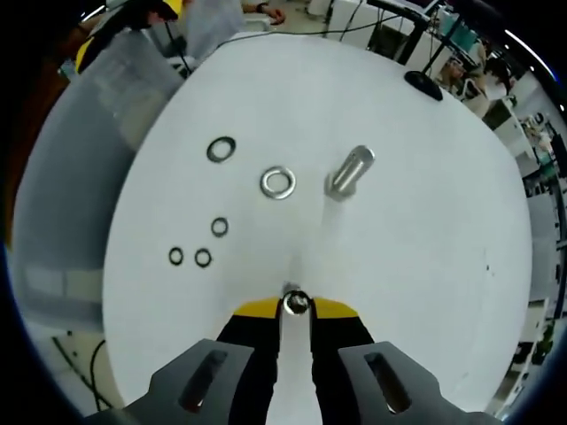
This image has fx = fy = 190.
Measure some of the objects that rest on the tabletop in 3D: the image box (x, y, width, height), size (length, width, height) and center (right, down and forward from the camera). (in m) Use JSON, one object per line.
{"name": "silver metal bolt", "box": [325, 145, 50, 57], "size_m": [0.027, 0.019, 0.067], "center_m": [0.054, -0.030, 0.153]}

